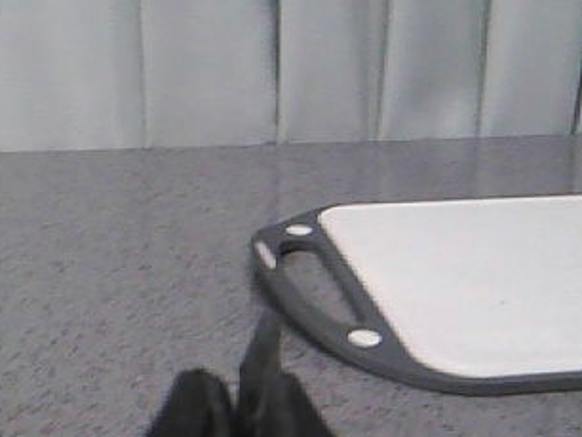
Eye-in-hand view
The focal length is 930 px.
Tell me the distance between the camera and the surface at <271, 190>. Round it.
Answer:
70 cm.
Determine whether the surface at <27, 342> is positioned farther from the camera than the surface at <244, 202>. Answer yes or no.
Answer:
No.
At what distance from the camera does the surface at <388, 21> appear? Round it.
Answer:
81 cm.
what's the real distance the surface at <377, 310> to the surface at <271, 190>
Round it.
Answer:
23 cm.
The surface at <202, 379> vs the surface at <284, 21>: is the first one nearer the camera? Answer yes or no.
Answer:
Yes.
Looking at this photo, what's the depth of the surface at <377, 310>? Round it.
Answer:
49 cm.
